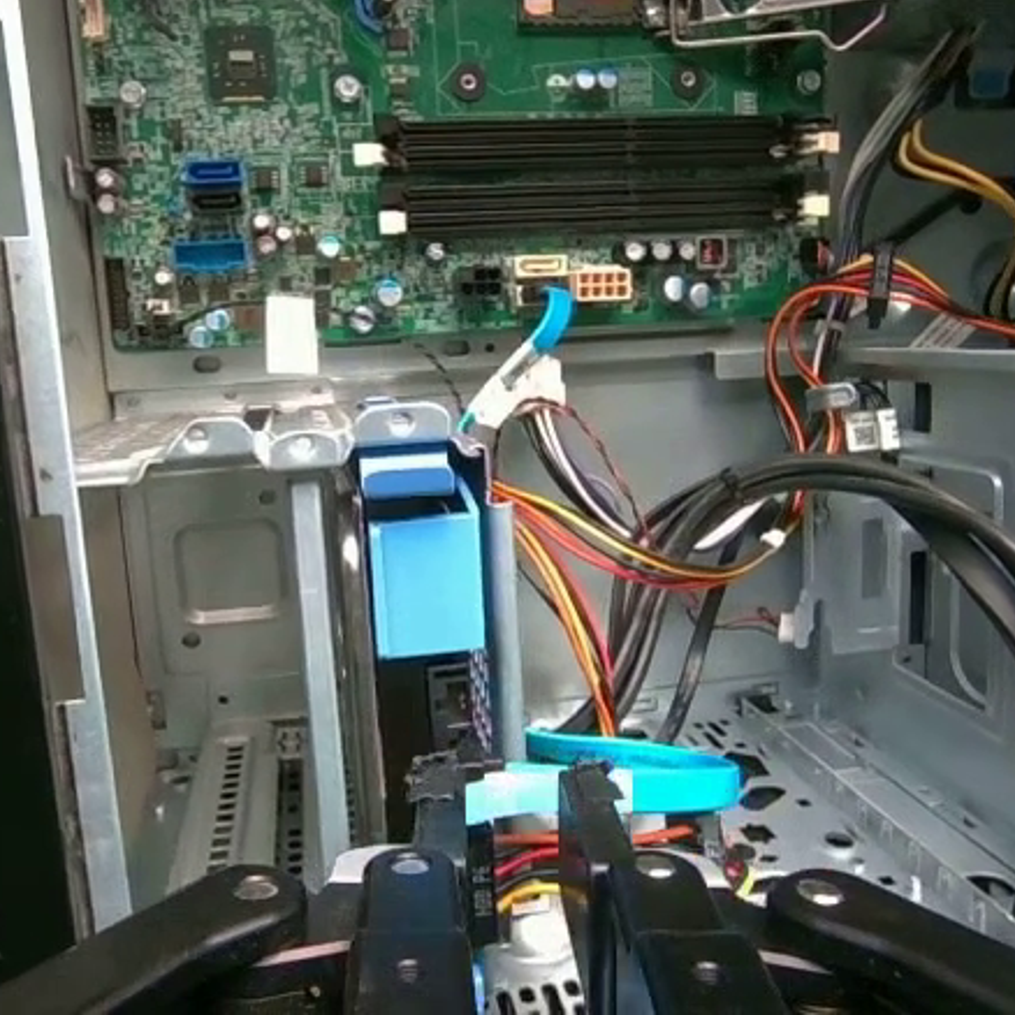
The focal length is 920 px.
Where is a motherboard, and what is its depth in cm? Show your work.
Location: (413, 117)
Edges: (85, 127), (822, 105)
Apparent span = √((822 - 85)² + (127 - 105)²) = 737 px
Real span ≈ 24.5 cm
Depth = focal length × real span / apparent span = 920 × 24.5 / 737 = 30.6 cm
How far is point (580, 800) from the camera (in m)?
0.142
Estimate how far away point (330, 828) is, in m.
0.180
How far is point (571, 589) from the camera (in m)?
0.265
